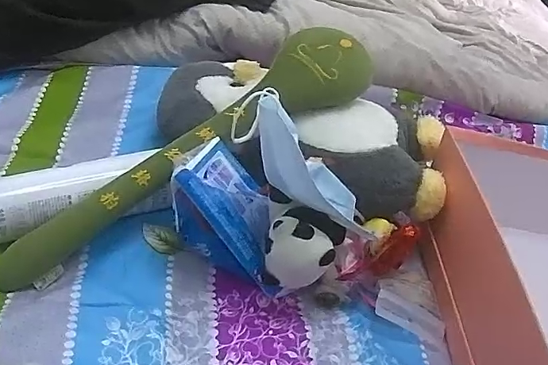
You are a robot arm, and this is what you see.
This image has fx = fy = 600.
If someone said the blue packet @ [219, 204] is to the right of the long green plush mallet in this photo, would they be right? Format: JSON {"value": "no"}
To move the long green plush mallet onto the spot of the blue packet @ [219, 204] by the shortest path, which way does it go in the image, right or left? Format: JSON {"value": "left"}
